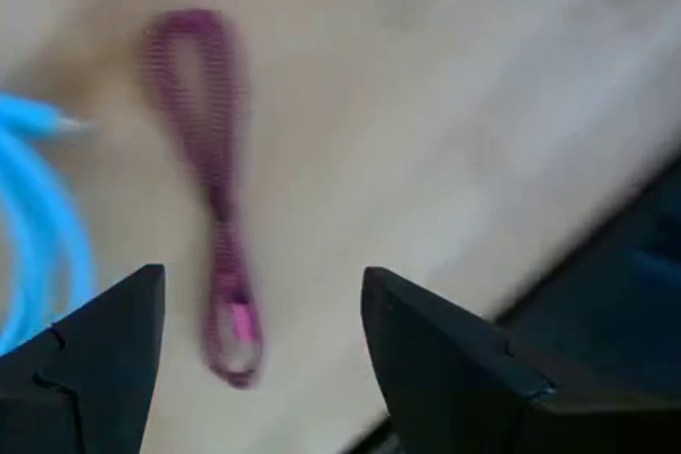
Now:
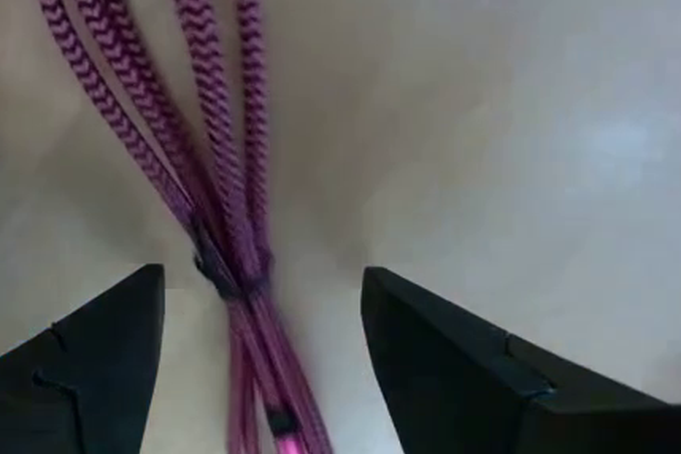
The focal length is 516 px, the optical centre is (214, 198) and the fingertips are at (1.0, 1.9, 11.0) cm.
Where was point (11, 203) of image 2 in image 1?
[107, 163]
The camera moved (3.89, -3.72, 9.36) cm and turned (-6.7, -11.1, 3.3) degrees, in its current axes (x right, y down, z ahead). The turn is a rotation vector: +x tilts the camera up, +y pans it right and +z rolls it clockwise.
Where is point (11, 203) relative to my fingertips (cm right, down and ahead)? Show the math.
Match in image 1: (107, 163)
Lens distortion: small
Without the rotation = (107, 163) rotated by (6.7, 11.1, -3.3) degrees = (204, 106)
Parallax in x = 204 − 11 = 193 px
Pixels from centre = 204 − 214 = -10 px
Depth = (focal length × move right − pixels from centre × move ahead) / parallax = (516 × 3.89 − (-10) × 9.36) / 193 = (2007.24 − (-93.6)) / 193 = 2100.84 / 193 = 10.9 cm
Right of the camera = (x − centre x) × depth / focal length = (11 − 214) × 10.9 / 516 = -4.3 cm
Down from the camera = (y − centre y) × depth / focal length = (203 − 198) × 10.9 / 516 = 0.1 cm
Offset = (right, down, depth) − fingertips = (-4.3, 0.1, 10.9) − (1.0, 1.9, 11.0) = (-5.3, -1.8, -0.1) cm
Between the fingers? no
